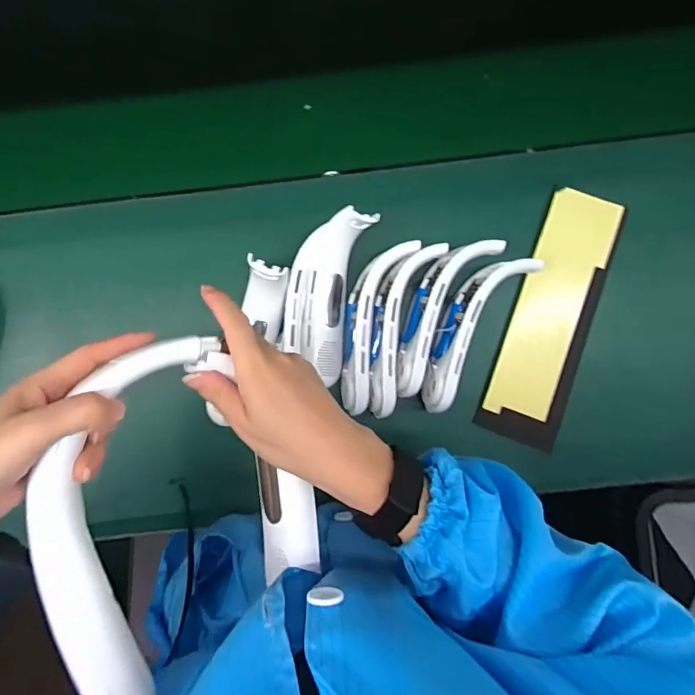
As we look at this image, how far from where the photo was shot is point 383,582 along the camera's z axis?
0.330 metres

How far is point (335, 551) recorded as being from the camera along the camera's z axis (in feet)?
1.415

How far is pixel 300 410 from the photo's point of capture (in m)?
0.321

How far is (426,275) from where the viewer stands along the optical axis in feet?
1.775

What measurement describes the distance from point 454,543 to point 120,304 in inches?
18.27

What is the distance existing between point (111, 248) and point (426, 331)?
0.389 meters

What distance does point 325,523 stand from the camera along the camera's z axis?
0.461 m

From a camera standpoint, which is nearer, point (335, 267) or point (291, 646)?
point (291, 646)

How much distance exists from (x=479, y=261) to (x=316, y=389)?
1.048 ft

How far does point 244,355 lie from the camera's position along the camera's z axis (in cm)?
31.4

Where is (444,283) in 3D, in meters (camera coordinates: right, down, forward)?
(0.104, -0.075, 0.518)

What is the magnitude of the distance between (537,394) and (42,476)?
503 millimetres

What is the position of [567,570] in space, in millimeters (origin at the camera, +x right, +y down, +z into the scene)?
(130, 129, 321)

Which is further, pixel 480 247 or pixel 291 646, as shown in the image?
pixel 480 247

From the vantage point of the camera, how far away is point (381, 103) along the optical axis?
0.565m

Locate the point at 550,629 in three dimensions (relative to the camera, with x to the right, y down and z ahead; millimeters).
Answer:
(113, 155, 308)

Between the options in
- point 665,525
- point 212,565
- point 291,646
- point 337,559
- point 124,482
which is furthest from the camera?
point 665,525

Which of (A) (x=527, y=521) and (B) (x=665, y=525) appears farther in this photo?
(B) (x=665, y=525)

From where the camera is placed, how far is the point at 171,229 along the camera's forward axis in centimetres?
55.9

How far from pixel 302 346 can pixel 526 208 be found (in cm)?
32.6

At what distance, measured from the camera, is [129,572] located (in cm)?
81.2

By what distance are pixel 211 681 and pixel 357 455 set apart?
13.8 centimetres

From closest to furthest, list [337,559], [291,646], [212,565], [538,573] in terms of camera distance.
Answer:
[291,646]
[538,573]
[337,559]
[212,565]
